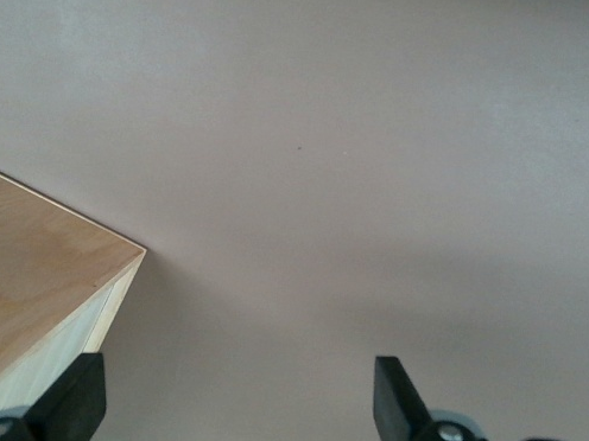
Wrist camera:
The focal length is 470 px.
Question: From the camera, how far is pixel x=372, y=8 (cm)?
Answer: 50.3 centimeters

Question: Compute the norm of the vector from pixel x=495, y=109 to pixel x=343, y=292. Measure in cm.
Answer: 27.1 centimeters

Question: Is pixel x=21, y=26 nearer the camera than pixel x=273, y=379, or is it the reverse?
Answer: pixel x=21, y=26

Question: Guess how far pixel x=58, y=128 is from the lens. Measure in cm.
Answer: 53.8 centimeters

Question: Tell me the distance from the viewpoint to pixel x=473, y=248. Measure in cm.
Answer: 56.2 centimeters

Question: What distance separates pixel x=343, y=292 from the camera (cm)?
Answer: 58.0 centimeters

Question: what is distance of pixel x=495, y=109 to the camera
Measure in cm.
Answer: 52.5 centimeters

